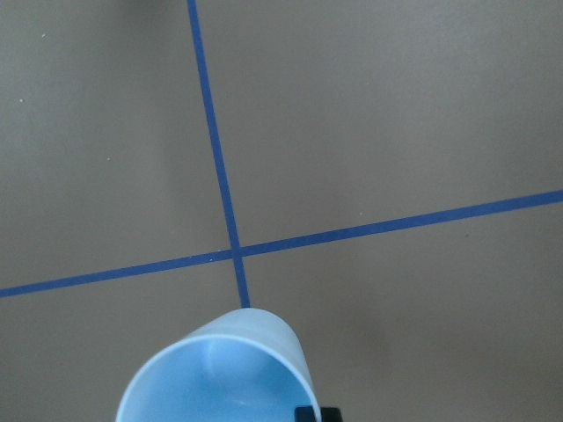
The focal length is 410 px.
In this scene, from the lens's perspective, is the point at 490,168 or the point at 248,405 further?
the point at 490,168

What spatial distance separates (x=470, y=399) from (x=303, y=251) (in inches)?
7.65

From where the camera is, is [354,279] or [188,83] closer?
[354,279]

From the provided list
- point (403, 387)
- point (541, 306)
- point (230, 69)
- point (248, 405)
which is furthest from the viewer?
point (230, 69)

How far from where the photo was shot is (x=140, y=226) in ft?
1.458

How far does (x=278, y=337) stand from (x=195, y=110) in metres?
0.292

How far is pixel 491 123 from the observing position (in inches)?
14.17

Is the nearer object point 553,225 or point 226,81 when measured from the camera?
point 553,225

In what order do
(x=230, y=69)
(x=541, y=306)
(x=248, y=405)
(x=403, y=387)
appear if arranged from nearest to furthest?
(x=248, y=405)
(x=541, y=306)
(x=403, y=387)
(x=230, y=69)

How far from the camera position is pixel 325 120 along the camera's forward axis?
0.398m

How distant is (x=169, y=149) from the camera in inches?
17.33

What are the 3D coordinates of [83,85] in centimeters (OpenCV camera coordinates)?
(-23.2, -14.5, 47.4)

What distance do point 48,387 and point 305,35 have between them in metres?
0.481

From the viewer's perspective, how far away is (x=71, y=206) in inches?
18.45

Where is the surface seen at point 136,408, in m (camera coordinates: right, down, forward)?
(-0.062, 0.085, 0.173)

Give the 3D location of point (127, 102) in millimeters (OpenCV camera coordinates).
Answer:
(-174, -121, 457)

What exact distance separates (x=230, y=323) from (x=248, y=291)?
187mm

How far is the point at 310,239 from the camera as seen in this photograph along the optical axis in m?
0.396

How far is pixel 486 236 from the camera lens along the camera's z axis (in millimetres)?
356

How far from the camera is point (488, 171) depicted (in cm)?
35.8

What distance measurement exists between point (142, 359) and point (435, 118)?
385 millimetres

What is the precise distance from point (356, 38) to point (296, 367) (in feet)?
1.080

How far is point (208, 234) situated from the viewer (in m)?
0.423
